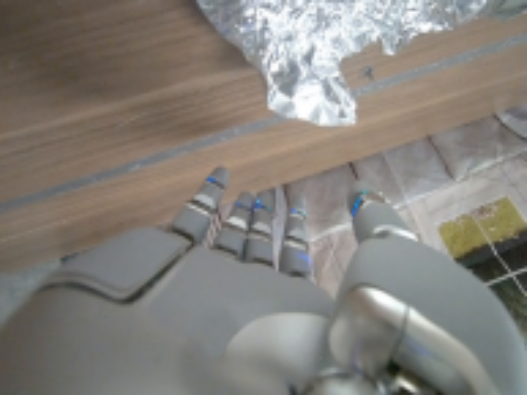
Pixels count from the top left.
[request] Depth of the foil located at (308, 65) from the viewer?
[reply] 15.4 cm
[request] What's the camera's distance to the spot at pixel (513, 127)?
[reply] 50.9 cm
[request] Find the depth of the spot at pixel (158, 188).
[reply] 34.2 cm
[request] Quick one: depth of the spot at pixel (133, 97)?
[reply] 18.2 cm
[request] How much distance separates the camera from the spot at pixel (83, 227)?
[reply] 39.1 cm
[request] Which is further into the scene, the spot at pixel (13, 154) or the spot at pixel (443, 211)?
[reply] the spot at pixel (443, 211)
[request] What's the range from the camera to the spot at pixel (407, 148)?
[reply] 52.0 cm
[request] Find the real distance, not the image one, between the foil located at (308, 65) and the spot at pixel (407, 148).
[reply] 46.7 cm
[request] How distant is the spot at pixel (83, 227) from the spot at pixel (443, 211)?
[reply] 65.3 cm
